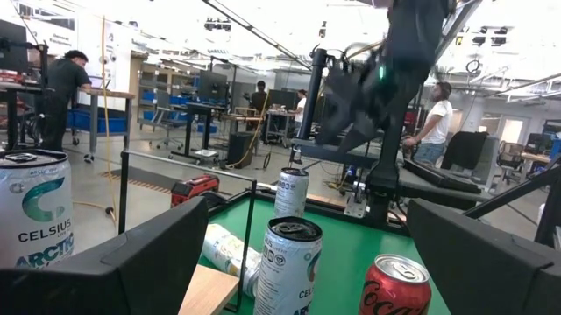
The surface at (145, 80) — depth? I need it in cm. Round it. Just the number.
514
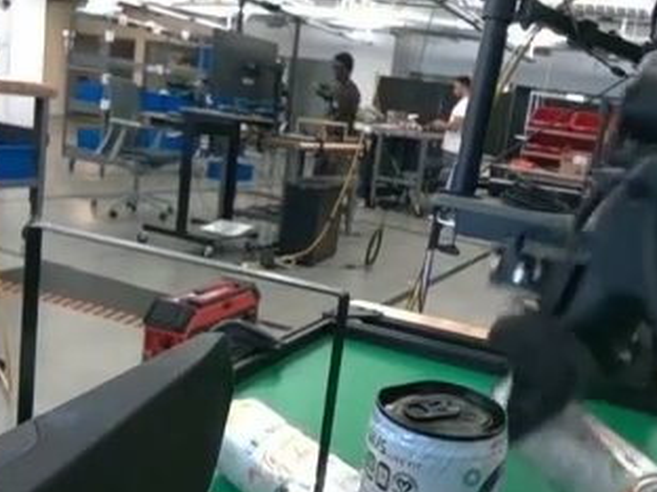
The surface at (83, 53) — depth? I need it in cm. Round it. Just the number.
540
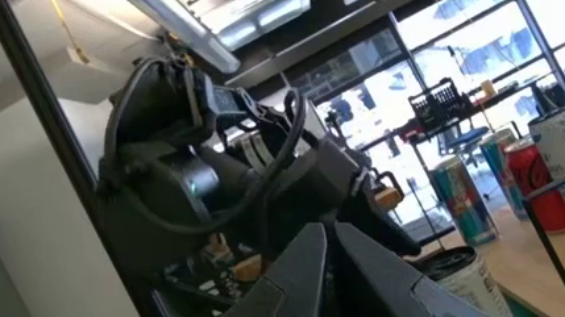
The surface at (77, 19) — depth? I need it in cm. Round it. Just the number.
308
